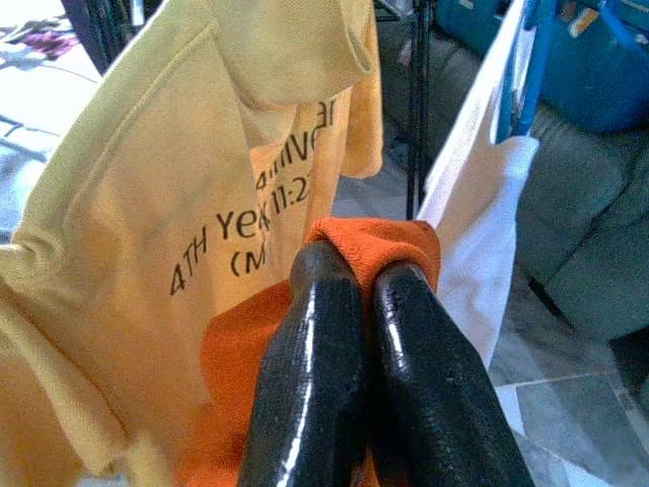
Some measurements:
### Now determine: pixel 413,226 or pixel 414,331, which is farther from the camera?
pixel 413,226

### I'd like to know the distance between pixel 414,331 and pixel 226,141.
0.17 meters

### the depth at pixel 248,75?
0.20 meters

